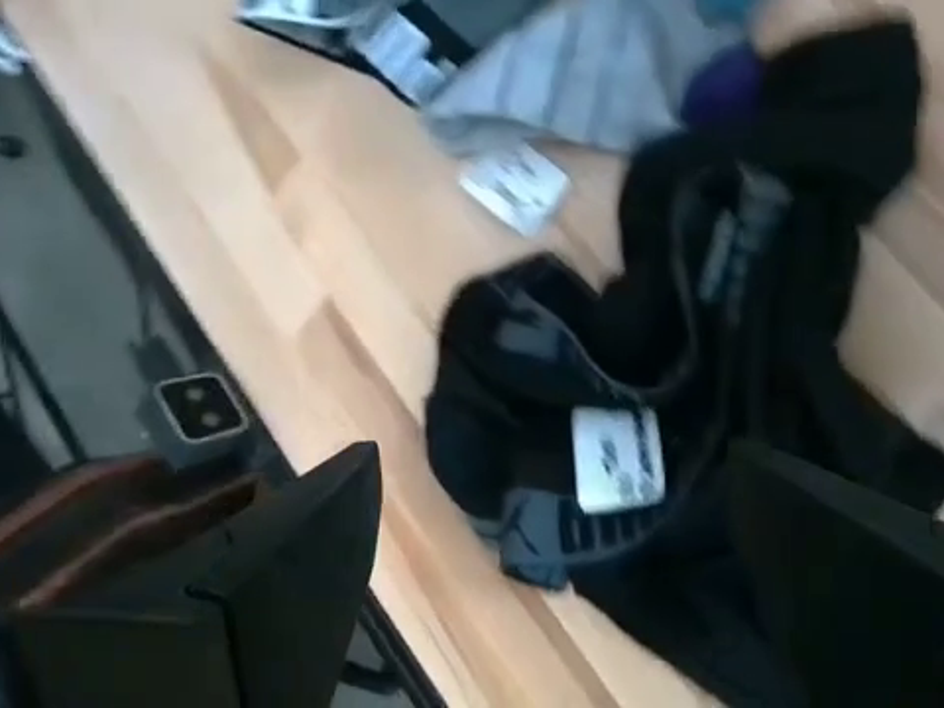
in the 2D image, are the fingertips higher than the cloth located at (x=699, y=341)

no

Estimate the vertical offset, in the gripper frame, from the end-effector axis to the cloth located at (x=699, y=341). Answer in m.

0.02 down

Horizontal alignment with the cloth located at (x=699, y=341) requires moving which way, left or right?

right

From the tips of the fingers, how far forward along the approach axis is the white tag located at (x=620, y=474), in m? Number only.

0.12

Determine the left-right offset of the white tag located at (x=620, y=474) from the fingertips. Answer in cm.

3 right

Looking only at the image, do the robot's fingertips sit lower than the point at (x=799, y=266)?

yes

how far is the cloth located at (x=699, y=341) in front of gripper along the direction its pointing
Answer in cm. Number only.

12

